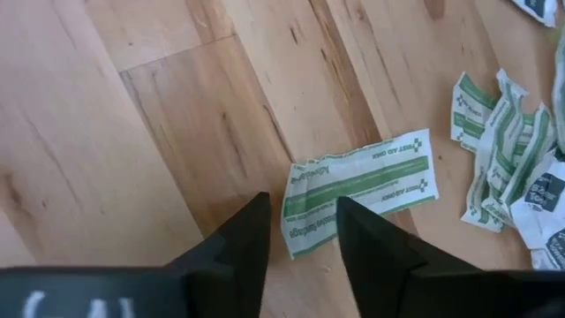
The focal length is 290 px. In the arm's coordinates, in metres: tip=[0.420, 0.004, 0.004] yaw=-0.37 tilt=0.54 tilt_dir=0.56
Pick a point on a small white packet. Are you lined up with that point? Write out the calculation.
Small white packet: pixel (542, 13)
Spot straight below the gripper: (310, 211)
Error right in the picture ≈ 0.150 m
Error up in the picture ≈ 0.110 m
Picture right, in the arm's axes = (cos(yaw), sin(yaw)) = (cos(-0.37), sin(-0.37)) = (0.932, -0.362)
Picture up, in the arm's axes = (-sin(yaw), cos(yaw)) = (0.362, 0.932)
Move = error right × picture right + error up × picture up = 0.150 × (0.932, -0.362) + 0.110 × (0.362, 0.932) = (0.180, 0.048) m
Goal = tip + move = (0.420, 0.004) + (0.180, 0.048) = (0.600, 0.052) m
Distance to move = √(0.180² + 0.048²) = 0.186 m
Lined up (within 0.02 m)? 0.186 ≥ 0.02, so no
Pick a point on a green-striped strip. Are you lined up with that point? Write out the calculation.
Green-striped strip: pixel (303, 202)
Spot straight below the gripper: (310, 211)
Error right in the picture ≈ -0.003 m
Error up in the picture ≈ 0.003 m
Picture right, in the arm's axes = (cos(yaw), sin(yaw)) = (cos(-0.37), sin(-0.37)) = (0.932, -0.362)
Picture up, in the arm's axes = (-sin(yaw), cos(yaw)) = (0.362, 0.932)
Move = error right × picture right + error up × picture up = -0.003 × (0.932, -0.362) + 0.003 × (0.362, 0.932) = (-0.002, 0.004) m
Goal = tip + move = (0.420, 0.004) + (-0.002, 0.004) = (0.418, 0.008) m
Distance to move = √((-0.002)² + 0.004²) = 0.004 m
Lined up (within 0.02 m)? 0.004 < 0.02, so yes
